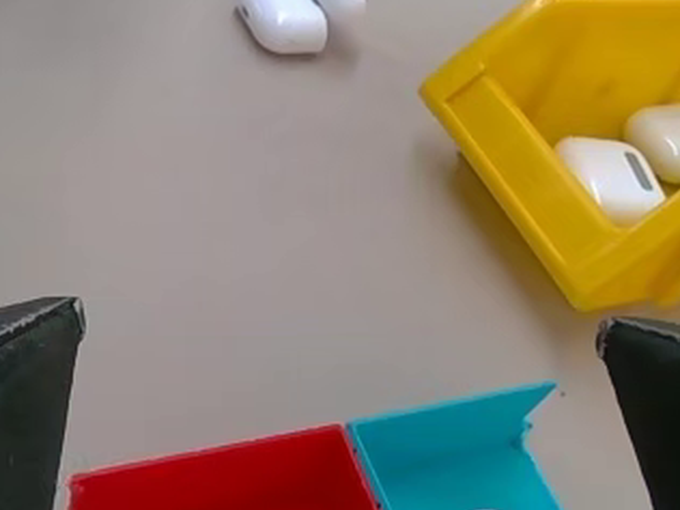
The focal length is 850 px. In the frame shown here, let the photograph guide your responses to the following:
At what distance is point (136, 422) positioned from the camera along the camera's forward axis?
0.245 m

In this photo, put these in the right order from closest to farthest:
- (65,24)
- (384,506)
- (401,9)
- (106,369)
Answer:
1. (384,506)
2. (106,369)
3. (65,24)
4. (401,9)

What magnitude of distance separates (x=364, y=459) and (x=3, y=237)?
145 millimetres

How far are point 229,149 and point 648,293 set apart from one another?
0.560 ft

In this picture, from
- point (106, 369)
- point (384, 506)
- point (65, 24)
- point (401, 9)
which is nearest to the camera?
point (384, 506)

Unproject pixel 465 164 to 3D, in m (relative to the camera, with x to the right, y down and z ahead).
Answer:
(0.055, -0.040, 0.380)

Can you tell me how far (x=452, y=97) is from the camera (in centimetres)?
35.3

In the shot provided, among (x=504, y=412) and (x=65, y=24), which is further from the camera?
(x=65, y=24)

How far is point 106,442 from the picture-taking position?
0.238 metres

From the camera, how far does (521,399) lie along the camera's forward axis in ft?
0.853

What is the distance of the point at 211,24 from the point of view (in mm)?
403

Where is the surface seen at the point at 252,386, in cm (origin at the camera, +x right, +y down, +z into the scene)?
(-2.8, 4.1, 26.6)

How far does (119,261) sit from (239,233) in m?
0.047

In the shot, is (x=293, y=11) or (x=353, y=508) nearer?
(x=353, y=508)

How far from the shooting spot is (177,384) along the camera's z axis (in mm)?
259

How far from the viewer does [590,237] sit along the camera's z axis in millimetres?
303

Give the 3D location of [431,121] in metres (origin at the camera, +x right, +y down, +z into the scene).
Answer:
(0.042, -0.062, 0.396)

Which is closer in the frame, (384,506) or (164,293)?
(384,506)

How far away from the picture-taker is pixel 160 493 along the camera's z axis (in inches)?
8.32

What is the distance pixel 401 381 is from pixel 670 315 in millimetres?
130

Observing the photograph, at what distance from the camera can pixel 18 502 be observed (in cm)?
7.6

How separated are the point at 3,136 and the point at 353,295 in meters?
0.143

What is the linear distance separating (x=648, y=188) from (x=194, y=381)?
0.693ft
